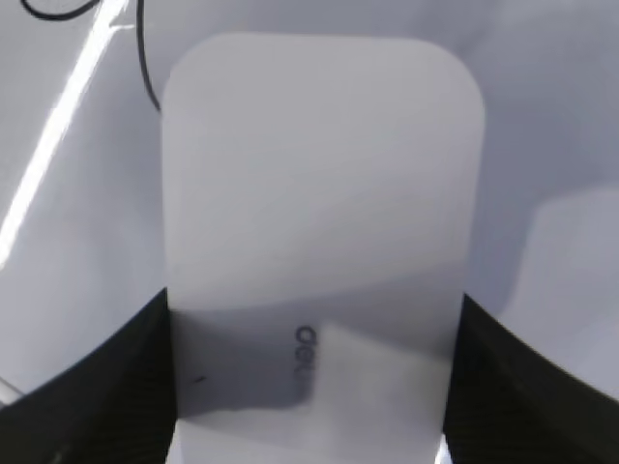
Quick one: the spot at <97, 80> or the spot at <68, 375>, which is farther out from the camera? Answer: The spot at <97, 80>
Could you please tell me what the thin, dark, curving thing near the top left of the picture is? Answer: It looks like a thin dark cord or wire.
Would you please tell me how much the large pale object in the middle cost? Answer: I'm sorry, but I can't tell its price from the photo.
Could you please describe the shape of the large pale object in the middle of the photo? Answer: It looks roughly rectangular, with rounded corners at the top.
